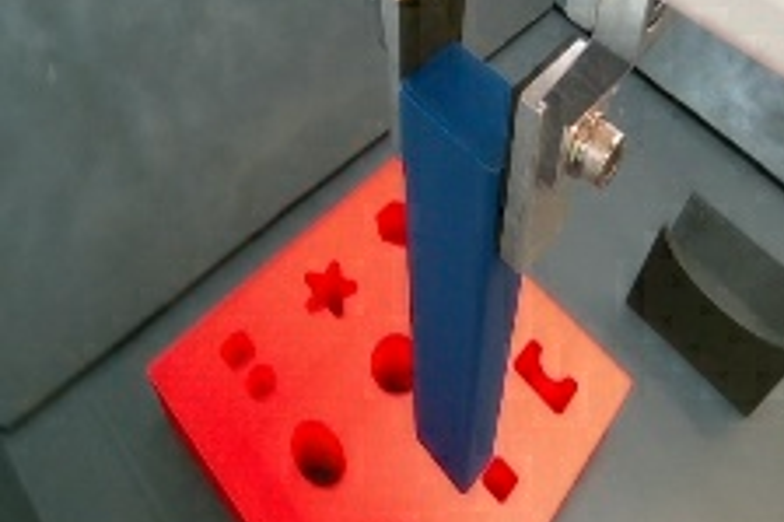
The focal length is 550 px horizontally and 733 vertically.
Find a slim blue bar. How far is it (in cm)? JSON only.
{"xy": [456, 110], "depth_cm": 13.1}
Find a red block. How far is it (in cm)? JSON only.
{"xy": [295, 394], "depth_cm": 34.6}
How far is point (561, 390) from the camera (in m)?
0.382
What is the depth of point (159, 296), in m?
0.409
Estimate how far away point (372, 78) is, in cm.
51.6
